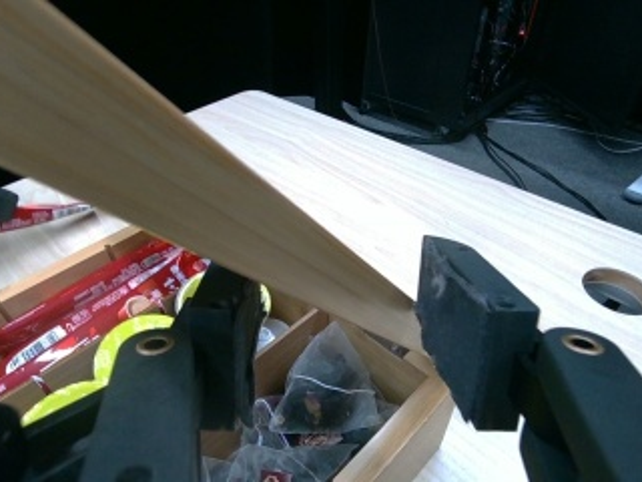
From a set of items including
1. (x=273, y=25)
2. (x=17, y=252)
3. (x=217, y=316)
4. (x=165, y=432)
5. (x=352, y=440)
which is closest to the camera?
(x=165, y=432)

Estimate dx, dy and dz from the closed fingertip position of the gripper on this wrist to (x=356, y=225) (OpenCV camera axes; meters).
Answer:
(0.029, -0.021, 0.305)

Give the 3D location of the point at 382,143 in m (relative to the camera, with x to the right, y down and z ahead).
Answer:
(0.075, -0.120, 0.540)

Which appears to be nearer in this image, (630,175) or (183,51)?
(183,51)

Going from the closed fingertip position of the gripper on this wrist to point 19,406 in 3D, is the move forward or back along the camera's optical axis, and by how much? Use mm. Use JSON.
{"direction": "forward", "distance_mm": 98}

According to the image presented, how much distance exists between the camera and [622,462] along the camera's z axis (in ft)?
0.155

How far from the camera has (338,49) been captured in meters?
1.529

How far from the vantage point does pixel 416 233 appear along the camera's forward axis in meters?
0.409

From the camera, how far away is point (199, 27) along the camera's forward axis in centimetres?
135.9

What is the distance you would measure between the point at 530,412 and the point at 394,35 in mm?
1715

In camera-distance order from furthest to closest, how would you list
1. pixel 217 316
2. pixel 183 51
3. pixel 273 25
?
pixel 273 25
pixel 183 51
pixel 217 316

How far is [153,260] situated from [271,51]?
148.5 centimetres

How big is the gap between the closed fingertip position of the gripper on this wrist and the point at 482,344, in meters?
0.047

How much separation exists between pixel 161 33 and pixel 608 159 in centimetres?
169.2

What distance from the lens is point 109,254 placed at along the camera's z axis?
28.8 cm

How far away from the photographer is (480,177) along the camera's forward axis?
18.92 inches

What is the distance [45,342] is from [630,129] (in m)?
2.247

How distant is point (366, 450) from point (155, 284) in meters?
0.152

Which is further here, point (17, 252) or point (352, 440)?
point (17, 252)

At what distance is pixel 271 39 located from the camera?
5.115 feet

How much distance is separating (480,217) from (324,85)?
130.6cm

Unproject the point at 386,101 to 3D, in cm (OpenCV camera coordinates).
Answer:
(26.1, -56.2, 176.7)

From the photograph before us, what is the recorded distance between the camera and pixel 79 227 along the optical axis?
424 mm

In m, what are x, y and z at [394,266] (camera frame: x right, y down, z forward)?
(0.062, 0.021, 0.376)

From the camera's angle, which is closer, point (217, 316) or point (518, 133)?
point (217, 316)

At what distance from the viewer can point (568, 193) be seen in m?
1.565

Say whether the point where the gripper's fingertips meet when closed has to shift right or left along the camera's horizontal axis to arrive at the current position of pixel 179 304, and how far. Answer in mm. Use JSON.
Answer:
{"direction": "left", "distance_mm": 84}
